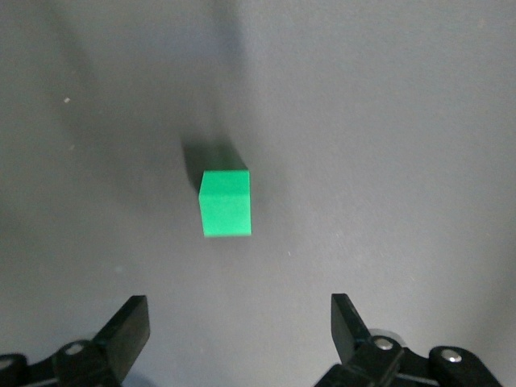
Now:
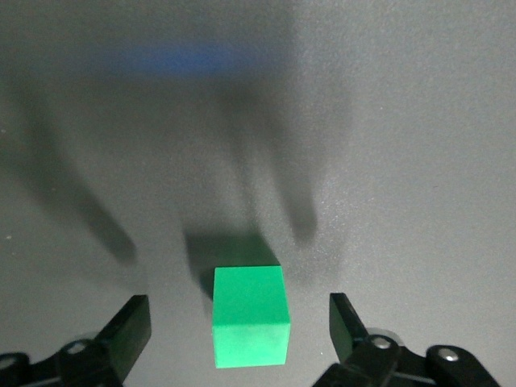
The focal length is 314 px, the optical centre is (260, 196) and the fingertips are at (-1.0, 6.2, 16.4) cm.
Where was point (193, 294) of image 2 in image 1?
[189, 192]
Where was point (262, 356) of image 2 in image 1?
[235, 226]
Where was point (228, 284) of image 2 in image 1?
[211, 178]
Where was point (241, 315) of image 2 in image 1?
[218, 190]
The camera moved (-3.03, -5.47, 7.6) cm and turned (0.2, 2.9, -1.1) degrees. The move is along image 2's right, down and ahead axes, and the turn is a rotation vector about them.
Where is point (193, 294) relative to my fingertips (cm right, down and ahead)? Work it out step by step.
Same point in image 1: (189, 192)
Lens distortion: small
Corrected for the turn = (189, 192) rotated by (-0.2, -2.9, 1.1) degrees = (172, 192)
Parallax in y = 192 - 294 = -102 px
Pixels from centre = 192 - 196 = -4 px
Depth = (focal length * move down - pixels from centre * move ahead) / parallax = (314 * (-5.47) - (-4) * 7.6) / (-102) = (-1717.58 - (-30.4)) / (-102) = -1687.18 / (-102) = 16.5 cm
Right of the camera = (x - centre x) * depth / focal length = (193 - 260) * 16.5 / 314 = -3.5 cm
Down from the camera = (y - centre y) * depth / focal length = (294 - 196) * 16.5 / 314 = 5.1 cm
Offset = (right, down, depth) - fingertips = (-3.5, 5.1, 16.5) - (-1.0, 6.2, 16.4) = (-2.5, -1.1, 0.1) cm
Is that point where the fingertips would close? maybe
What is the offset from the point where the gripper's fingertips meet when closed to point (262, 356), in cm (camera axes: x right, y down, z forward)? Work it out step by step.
Same point in image 1: (235, 226)
Lens distortion: small
Corrected for the turn = (235, 226) rotated by (-0.2, -2.9, 1.1) degrees = (218, 227)
Parallax in y = 227 - 356 = -129 px
Pixels from centre = 227 - 196 = 31 px
Depth = (focal length * move down - pixels from centre * move ahead) / parallax = (314 * (-5.47) - 31 * 7.6) / (-129) = (-1717.58 - 235.6) / (-129) = -1953.18 / (-129) = 15.1 cm
Right of the camera = (x - centre x) * depth / focal length = (262 - 260) * 15.1 / 314 = 0.1 cm
Down from the camera = (y - centre y) * depth / focal length = (356 - 196) * 15.1 / 314 = 7.7 cm
Offset = (right, down, depth) - fingertips = (0.1, 7.7, 15.1) - (-1.0, 6.2, 16.4) = (1.1, 1.5, -1.3) cm
Is that point where the fingertips would close? maybe
